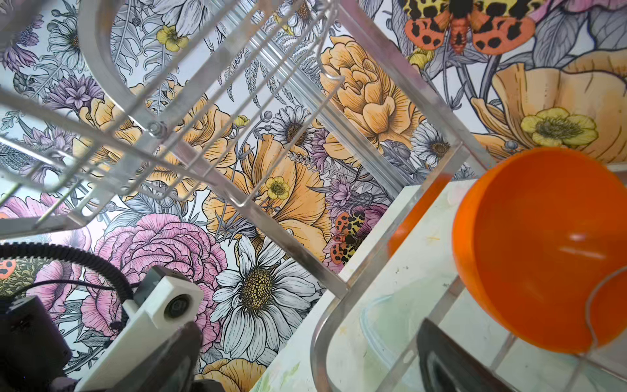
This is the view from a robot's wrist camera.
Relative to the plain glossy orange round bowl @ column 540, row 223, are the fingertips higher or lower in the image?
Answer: The fingertips are lower in the image.
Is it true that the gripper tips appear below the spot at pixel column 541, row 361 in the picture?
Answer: No.
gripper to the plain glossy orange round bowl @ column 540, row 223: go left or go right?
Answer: From what I can see, right.
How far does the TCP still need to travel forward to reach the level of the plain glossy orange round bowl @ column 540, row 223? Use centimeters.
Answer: 6.6cm in the pointing direction.
